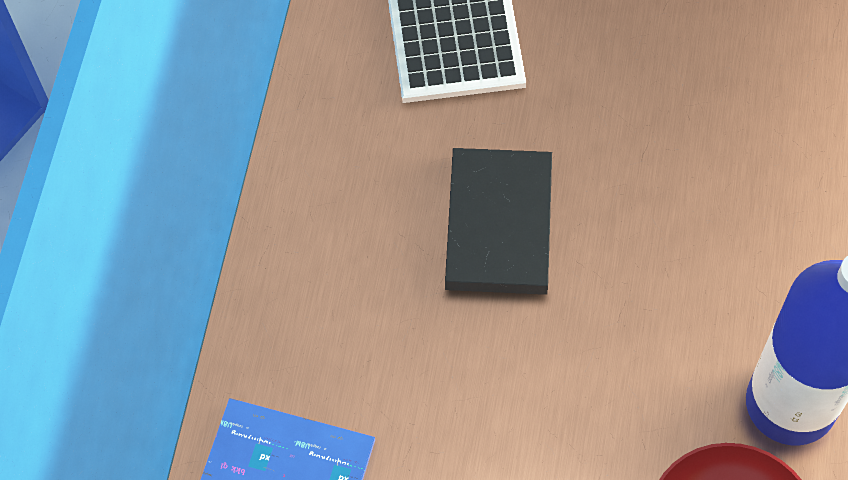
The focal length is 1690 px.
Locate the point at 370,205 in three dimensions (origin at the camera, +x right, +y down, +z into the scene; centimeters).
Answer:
(-5.4, -3.5, 171.7)

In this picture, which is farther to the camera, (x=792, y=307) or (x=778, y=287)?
(x=778, y=287)

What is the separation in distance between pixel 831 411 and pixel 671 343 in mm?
185

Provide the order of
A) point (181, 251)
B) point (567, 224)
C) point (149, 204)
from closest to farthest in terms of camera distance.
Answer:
1. point (567, 224)
2. point (149, 204)
3. point (181, 251)

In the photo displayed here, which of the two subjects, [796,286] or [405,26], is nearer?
[796,286]

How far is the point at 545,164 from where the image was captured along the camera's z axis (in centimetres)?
170.6

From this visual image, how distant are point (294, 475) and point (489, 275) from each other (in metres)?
0.272

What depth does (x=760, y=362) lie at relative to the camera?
1540 millimetres

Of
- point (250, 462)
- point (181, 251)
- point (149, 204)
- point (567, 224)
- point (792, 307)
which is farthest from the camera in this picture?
point (181, 251)

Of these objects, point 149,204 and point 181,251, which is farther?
point 181,251

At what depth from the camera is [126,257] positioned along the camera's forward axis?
184.7 cm

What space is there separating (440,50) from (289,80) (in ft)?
0.532

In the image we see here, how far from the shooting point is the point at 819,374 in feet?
4.695

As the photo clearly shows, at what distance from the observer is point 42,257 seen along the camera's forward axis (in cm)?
156.3

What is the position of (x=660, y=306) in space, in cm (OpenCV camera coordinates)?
(23.3, 6.5, 166.3)

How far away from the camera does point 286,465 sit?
1.593 metres

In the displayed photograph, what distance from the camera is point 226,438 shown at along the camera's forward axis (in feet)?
5.268

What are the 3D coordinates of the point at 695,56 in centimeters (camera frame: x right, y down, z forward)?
(28.6, -19.3, 178.2)

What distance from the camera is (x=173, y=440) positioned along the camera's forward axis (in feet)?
7.250

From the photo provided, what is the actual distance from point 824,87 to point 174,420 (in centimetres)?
94.6

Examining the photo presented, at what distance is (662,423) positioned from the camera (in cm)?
161.2

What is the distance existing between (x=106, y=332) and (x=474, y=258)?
0.426m

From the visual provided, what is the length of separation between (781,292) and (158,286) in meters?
0.749
